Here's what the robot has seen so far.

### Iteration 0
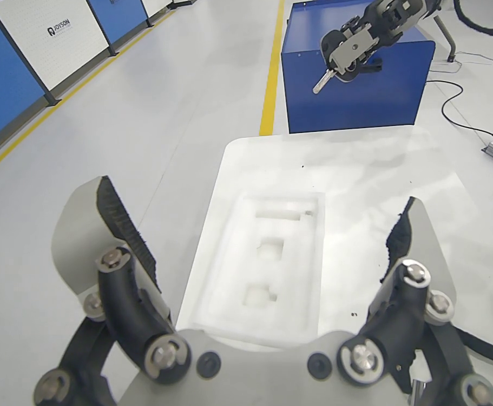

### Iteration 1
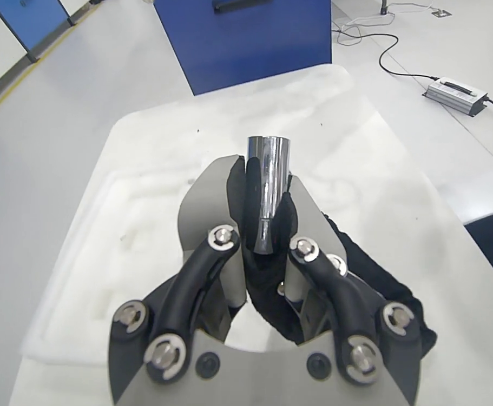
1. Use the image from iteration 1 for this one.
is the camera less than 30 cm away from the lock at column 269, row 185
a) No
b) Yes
b) Yes
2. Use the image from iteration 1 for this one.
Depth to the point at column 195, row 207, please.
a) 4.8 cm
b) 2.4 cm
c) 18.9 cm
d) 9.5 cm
d) 9.5 cm
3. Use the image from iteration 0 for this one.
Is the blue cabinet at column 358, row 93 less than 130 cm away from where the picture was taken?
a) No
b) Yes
b) Yes
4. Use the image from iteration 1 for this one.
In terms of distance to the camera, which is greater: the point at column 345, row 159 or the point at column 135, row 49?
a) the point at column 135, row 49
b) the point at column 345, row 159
a) the point at column 135, row 49
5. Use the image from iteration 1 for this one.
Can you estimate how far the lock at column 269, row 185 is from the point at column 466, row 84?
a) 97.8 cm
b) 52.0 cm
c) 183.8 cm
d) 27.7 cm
c) 183.8 cm
